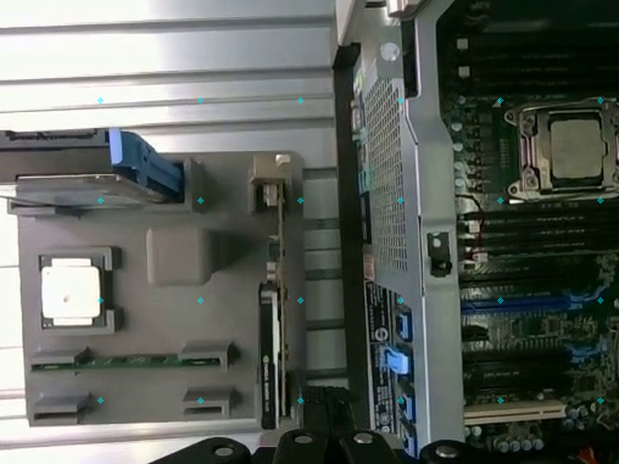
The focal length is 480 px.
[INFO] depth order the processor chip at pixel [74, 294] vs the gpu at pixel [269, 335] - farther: processor chip
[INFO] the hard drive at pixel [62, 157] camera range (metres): 0.220
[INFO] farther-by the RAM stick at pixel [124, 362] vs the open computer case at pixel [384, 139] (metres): 0.068
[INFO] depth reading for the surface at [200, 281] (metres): 0.233
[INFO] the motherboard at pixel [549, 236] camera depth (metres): 0.369
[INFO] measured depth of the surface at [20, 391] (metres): 0.367
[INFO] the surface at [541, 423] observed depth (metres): 0.364
